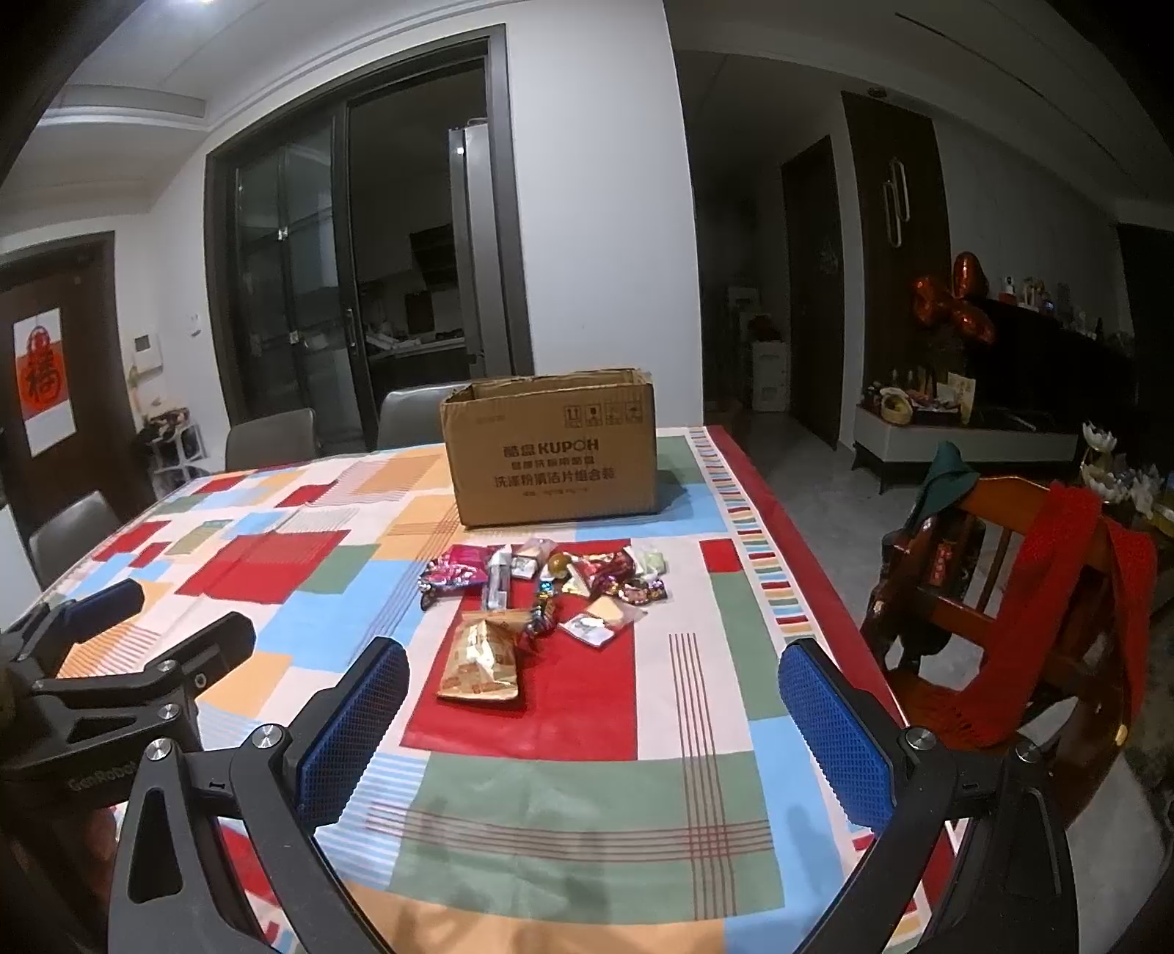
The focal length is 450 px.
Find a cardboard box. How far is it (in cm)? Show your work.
Position in the image: (564, 445)
Opposite edges: (448, 457), (655, 439)
Size in pixels = sqrt((655 - 448)^2 + (457 - 439)^2) = 208 px
Actual size: about 23.1 cm
Distance from the camera = focal length * actual size / size in pixels = 450 * 23.1 / 208 = 50.0 cm
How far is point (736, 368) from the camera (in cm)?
361.4
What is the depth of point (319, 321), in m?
1.58
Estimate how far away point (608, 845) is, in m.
0.19
